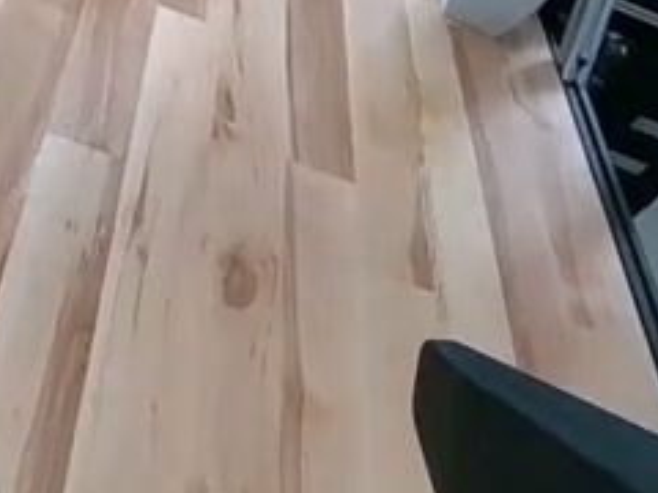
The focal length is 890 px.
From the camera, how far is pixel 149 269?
414 millimetres

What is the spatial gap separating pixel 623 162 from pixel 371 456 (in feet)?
1.996

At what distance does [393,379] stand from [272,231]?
9.6cm

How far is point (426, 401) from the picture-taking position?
112 mm

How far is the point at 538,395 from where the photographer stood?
97 millimetres

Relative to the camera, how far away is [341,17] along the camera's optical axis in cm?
64.7

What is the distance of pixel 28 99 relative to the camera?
0.444 metres

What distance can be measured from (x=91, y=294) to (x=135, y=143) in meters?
0.107

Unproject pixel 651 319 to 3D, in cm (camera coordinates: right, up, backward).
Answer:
(18.4, -4.3, -58.1)

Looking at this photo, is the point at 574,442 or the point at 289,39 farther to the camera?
the point at 289,39

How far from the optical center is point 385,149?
569 mm

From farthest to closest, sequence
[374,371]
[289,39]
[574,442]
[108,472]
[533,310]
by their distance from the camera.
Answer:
[289,39] → [533,310] → [374,371] → [108,472] → [574,442]

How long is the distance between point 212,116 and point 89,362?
0.192 metres

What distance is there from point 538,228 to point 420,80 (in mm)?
132

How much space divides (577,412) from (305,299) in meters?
0.360

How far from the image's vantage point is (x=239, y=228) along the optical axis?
0.462 m

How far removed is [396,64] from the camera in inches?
25.13

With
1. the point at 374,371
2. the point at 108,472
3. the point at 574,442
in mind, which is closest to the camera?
the point at 574,442

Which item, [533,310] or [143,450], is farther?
[533,310]

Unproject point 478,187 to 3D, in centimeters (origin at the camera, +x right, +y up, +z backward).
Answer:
(8.9, 3.7, -58.9)

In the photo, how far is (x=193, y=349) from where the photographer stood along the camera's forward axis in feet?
1.305

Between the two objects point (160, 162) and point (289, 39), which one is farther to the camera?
point (289, 39)

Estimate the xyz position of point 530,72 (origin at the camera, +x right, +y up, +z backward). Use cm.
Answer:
(14.7, 13.3, -72.3)
